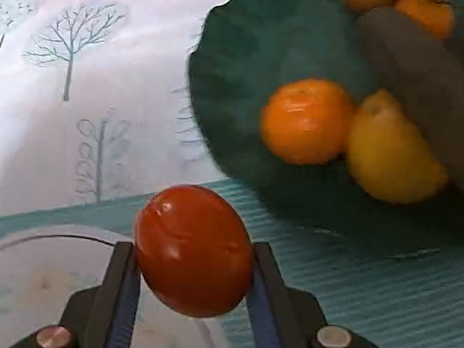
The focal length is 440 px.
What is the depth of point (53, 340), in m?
0.073
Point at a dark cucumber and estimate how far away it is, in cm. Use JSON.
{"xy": [440, 107], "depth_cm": 14.1}
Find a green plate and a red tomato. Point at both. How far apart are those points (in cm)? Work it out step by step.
Green plate: pixel (233, 71), depth ≈ 26.4 cm
Red tomato: pixel (194, 249), depth ≈ 10.1 cm
Difference in the image plane ≈ 7.3 cm
Depth difference = 26.4 - 10.1 = 16.3 cm
Total distance = √(difference in the image plane² + depth difference²) = √(7.3² + 16.3²) = 17.9 cm
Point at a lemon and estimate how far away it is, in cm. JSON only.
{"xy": [393, 150], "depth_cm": 17.0}
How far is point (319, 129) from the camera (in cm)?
19.7
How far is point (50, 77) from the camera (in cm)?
32.7
